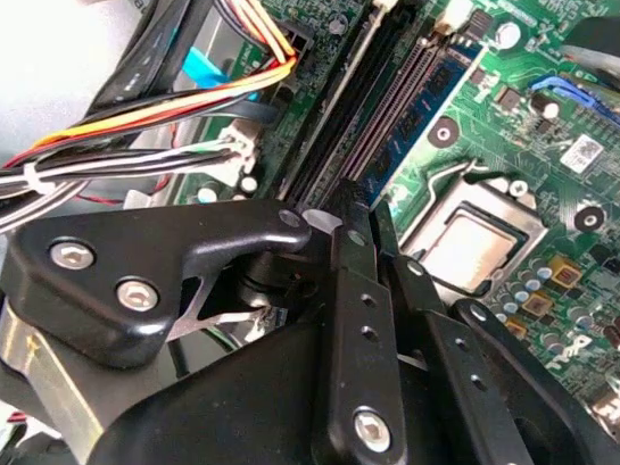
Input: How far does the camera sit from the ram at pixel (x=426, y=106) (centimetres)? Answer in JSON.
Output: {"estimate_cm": 15.4}
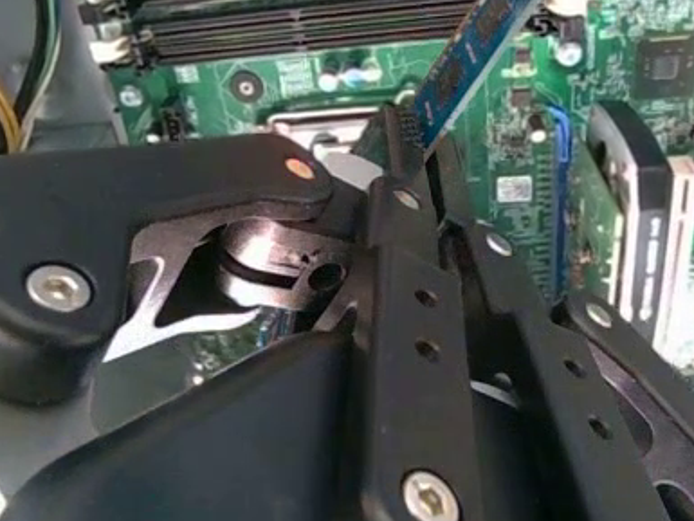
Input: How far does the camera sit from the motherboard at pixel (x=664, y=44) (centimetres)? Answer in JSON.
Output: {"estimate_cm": 23.4}
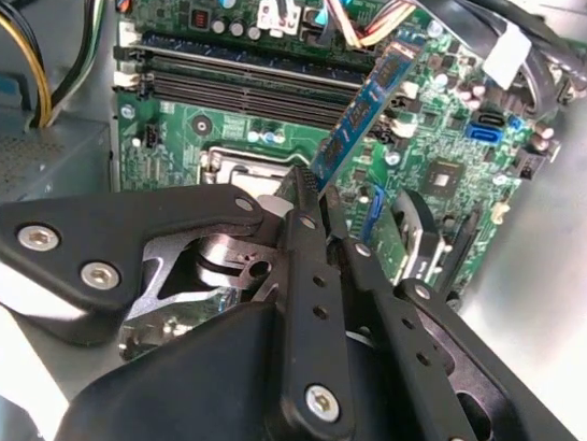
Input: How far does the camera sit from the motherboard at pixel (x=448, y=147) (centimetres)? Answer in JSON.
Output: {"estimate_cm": 25.1}
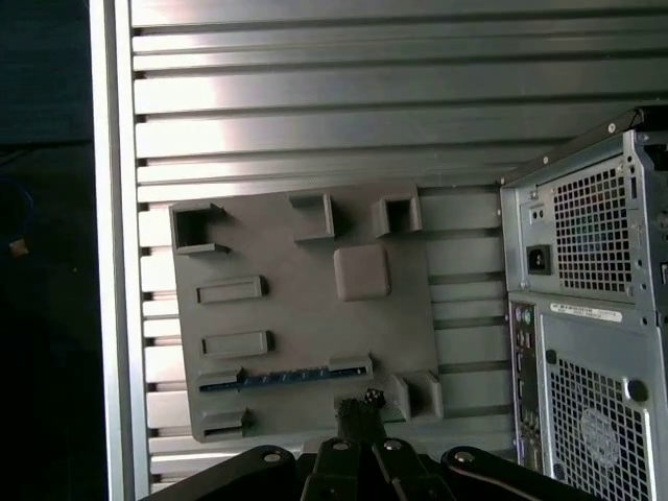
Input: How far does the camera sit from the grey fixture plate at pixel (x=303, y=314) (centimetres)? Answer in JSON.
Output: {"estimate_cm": 35.7}
